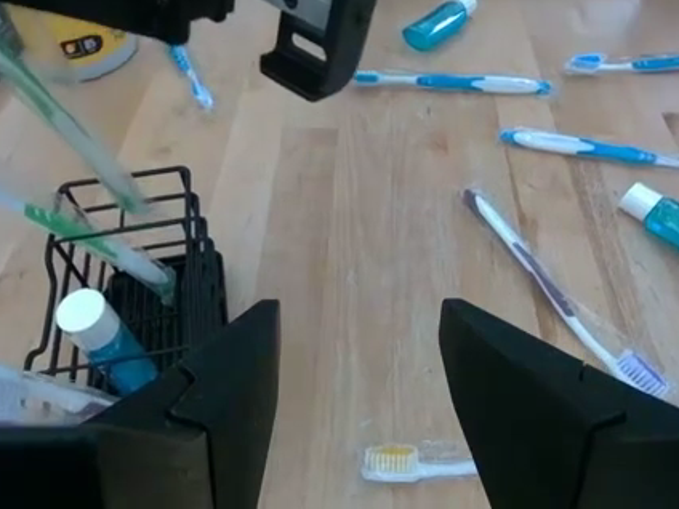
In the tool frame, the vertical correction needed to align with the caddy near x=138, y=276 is 3.3 in down.
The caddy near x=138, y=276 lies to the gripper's left.
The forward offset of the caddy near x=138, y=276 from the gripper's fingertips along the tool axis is 7.6 in.
